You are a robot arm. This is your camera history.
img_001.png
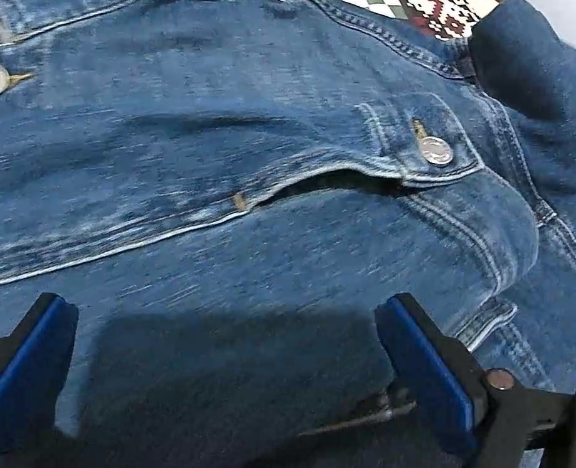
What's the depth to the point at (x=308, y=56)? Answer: 7.1 in.
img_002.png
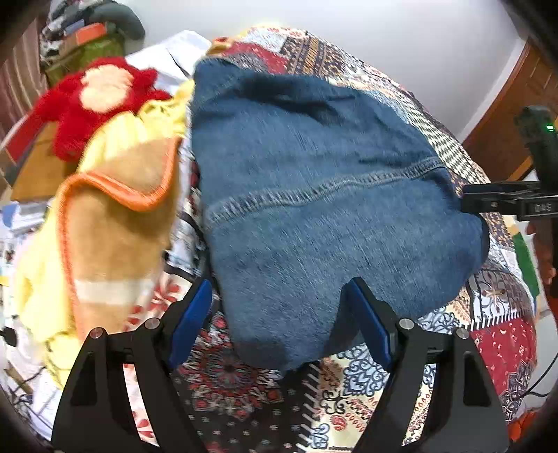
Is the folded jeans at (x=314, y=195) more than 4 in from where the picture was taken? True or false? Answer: True.
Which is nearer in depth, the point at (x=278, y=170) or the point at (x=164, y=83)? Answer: The point at (x=278, y=170).
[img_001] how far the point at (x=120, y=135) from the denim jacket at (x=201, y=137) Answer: 1.3 in.
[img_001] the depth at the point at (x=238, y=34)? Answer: 6.7 in.
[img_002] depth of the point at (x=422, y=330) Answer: 2.4 in.
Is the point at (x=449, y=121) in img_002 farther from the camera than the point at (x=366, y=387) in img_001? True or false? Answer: True.
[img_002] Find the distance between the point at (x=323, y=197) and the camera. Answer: 6.1 in.
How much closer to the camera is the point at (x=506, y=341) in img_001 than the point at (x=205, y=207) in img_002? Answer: 1.0 in.
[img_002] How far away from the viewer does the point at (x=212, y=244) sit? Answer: 5.7 in.
